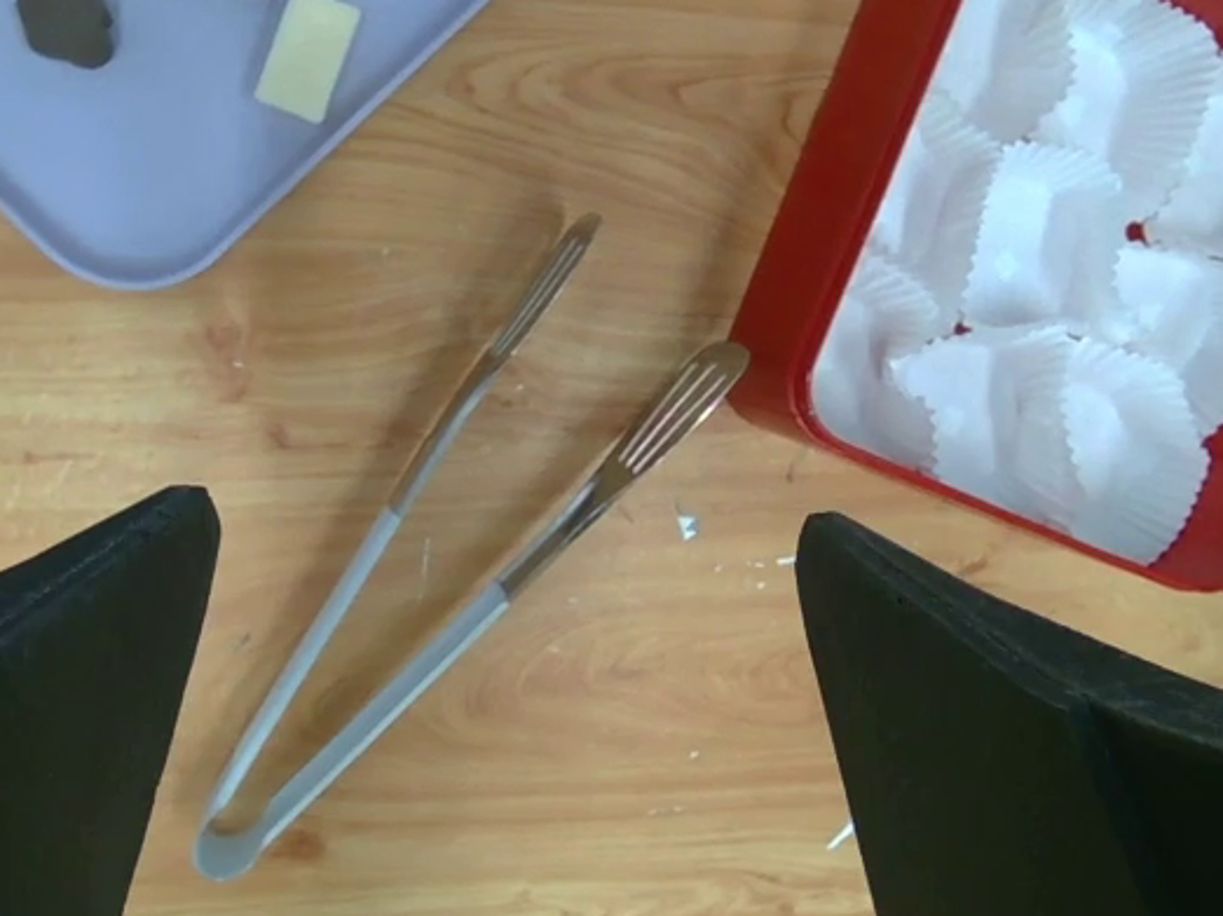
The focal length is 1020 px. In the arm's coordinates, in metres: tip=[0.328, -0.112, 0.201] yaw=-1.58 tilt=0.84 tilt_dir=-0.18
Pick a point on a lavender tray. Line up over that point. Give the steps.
Lavender tray: pixel (200, 155)
Going straight down, the gripper lands at: (399, 423)
Error right in the picture ~ -0.064 m
Error up in the picture ~ 0.083 m
Picture right, in the arm's axes = (cos(yaw), sin(yaw)) = (cos(-1.58), sin(-1.58)) = (-0.009, -1.000)
Picture up, in the arm's axes = (-sin(yaw), cos(yaw)) = (1.000, -0.009)
Move = error right * picture right + error up * picture up = -0.064 * (-0.009, -1.000) + 0.083 * (1.000, -0.009) = (0.084, 0.063) m
New position = tip + move = (0.328, -0.112) + (0.084, 0.063) = (0.412, -0.049) m
Distance to move = sqrt(0.084**2 + 0.063**2) = 0.105 m
Lined up to begin with (within 0.02 m)? 0.105 >= 0.02, so no
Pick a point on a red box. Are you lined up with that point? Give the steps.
Red box: pixel (837, 190)
Going straight down, the gripper lands at: (399, 423)
Error right in the picture ~ 0.132 m
Error up in the picture ~ 0.077 m
Picture right, in the arm's axes = (cos(yaw), sin(yaw)) = (cos(-1.58), sin(-1.58)) = (-0.009, -1.000)
Picture up, in the arm's axes = (-sin(yaw), cos(yaw)) = (1.000, -0.009)
Move = error right * picture right + error up * picture up = 0.132 * (-0.009, -1.000) + 0.077 * (1.000, -0.009) = (0.076, -0.133) m
New position = tip + move = (0.328, -0.112) + (0.076, -0.133) = (0.404, -0.245) m
Distance to move = sqrt(0.076**2 + (-0.133)**2) = 0.153 m
Lined up (within 0.02 m)? 0.153 >= 0.02, so no
